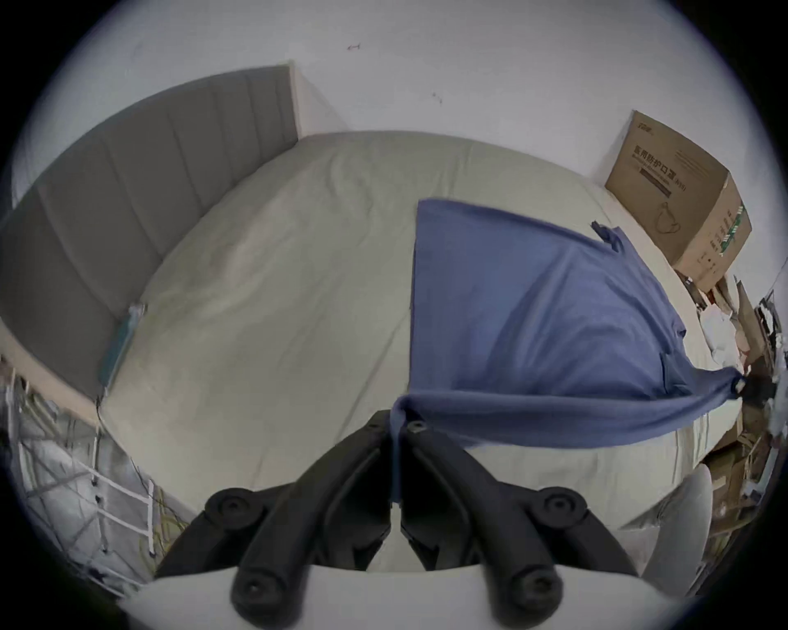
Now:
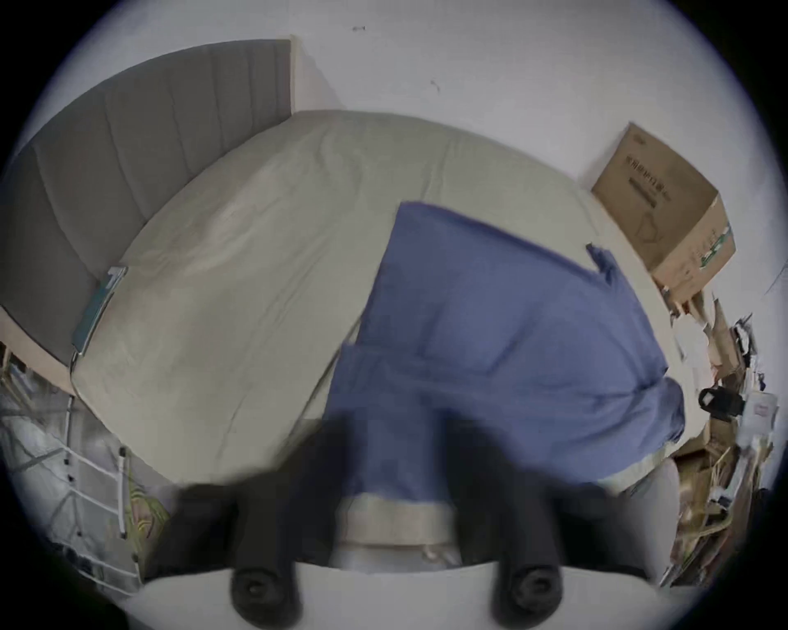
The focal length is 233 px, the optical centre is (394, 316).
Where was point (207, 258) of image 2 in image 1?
[229, 291]
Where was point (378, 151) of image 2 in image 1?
[388, 170]
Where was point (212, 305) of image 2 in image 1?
[237, 339]
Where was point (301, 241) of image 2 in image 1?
[319, 270]
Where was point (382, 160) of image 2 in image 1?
[393, 178]
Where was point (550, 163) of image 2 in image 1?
[559, 160]
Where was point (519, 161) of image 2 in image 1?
[529, 163]
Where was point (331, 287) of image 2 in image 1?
[352, 315]
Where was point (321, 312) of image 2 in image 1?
[345, 342]
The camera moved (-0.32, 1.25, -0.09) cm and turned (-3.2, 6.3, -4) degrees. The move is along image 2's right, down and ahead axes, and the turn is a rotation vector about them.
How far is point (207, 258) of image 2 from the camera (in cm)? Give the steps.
Match in image 1: (229, 291)
Lens distortion: too large to triangulate
Depth ≈ 23.7 cm
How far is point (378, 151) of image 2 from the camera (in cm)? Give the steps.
Match in image 1: (388, 170)
Lens distortion: too large to triangulate
Depth ≈ 44.9 cm
